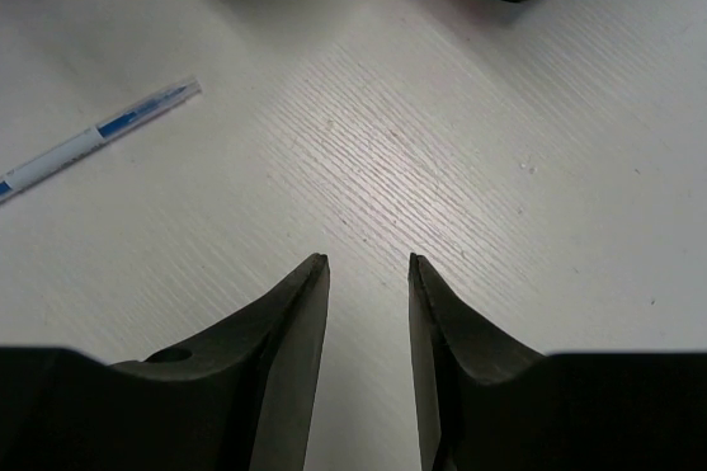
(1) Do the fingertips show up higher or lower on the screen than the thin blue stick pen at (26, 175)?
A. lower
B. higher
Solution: A
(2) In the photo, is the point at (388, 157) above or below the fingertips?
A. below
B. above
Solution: B
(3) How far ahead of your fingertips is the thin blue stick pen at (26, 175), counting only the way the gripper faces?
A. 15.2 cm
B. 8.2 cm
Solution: B
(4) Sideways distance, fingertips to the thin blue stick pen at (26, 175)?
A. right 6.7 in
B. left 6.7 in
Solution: B
